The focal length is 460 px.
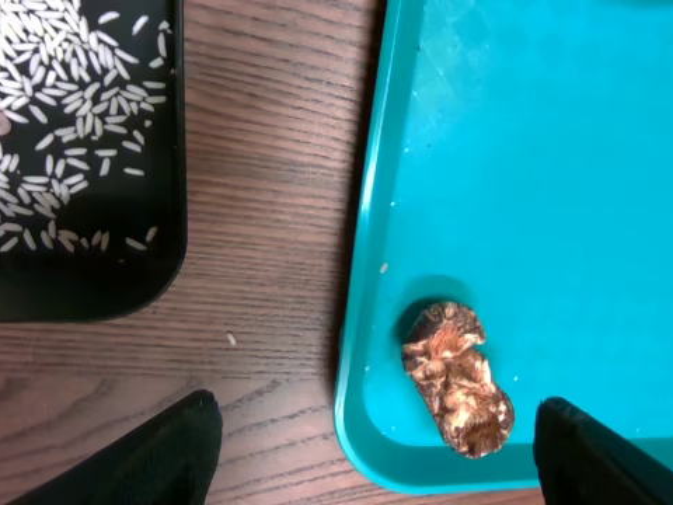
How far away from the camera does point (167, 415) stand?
3.19 inches

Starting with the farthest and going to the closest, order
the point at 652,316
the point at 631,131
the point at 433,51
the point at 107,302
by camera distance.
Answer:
1. the point at 652,316
2. the point at 631,131
3. the point at 433,51
4. the point at 107,302

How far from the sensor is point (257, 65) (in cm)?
16.2

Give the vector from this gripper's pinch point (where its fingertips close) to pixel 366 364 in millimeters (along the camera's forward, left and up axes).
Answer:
(102, -5, -14)

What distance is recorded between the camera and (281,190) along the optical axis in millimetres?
174

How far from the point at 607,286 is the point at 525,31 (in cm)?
12.4

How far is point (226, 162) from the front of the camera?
168mm

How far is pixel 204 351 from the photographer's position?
7.27 inches

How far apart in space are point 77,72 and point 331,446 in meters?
0.175

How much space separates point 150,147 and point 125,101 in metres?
0.016

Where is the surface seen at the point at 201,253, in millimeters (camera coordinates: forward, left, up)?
(175, 50, 0)

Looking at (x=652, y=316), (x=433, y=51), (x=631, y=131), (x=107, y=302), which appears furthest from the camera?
(x=652, y=316)

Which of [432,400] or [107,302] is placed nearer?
[107,302]

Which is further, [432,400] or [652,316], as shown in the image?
[652,316]

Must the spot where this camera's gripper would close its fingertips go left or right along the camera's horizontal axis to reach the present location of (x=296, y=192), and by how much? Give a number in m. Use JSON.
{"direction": "left", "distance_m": 0.023}

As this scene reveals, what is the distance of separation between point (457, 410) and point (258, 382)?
8.3 centimetres

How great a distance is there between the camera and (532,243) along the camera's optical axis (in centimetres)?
19.6

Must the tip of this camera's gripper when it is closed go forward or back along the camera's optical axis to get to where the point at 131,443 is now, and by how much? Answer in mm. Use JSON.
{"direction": "back", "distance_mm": 24}

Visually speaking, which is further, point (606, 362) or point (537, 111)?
point (606, 362)

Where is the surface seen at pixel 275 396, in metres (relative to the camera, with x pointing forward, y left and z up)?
(0.195, 0.025, -0.061)

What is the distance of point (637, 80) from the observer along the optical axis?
0.607 feet

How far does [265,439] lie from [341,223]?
0.099m

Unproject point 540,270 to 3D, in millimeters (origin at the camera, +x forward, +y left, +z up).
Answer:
(201, -93, -8)

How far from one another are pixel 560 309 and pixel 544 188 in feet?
0.196

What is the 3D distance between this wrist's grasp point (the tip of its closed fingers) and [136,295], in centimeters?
8.9

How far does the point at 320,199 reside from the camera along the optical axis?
17.8cm

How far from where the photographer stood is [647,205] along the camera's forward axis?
20.2 cm
